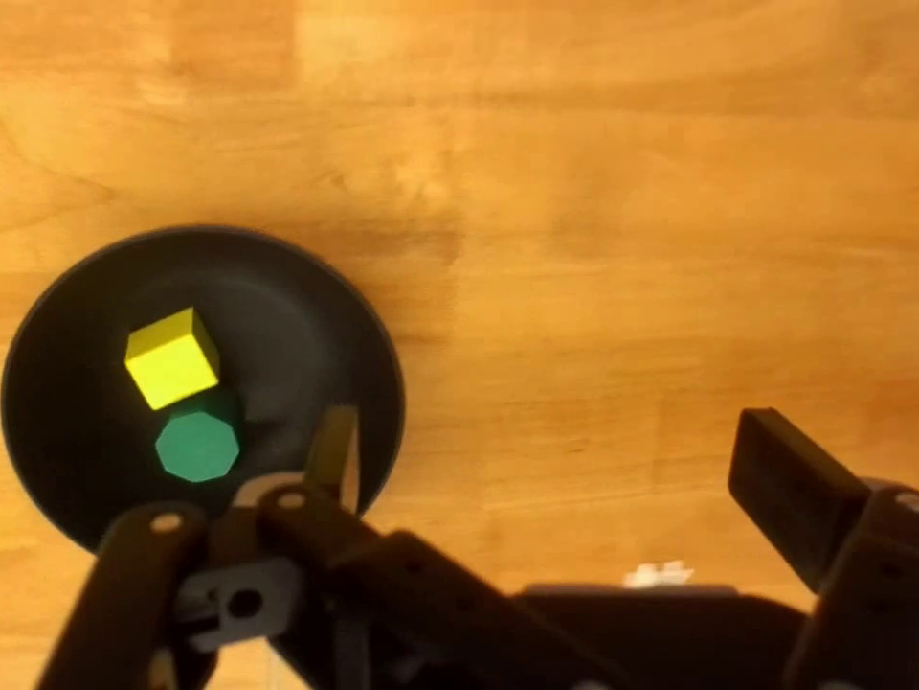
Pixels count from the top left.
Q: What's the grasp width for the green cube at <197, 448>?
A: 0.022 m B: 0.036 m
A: B: 0.036 m
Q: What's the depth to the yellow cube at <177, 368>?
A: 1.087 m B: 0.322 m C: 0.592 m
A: B: 0.322 m
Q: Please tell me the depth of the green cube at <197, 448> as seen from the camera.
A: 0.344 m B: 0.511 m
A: A: 0.344 m
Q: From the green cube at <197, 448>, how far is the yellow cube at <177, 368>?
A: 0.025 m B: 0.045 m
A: B: 0.045 m
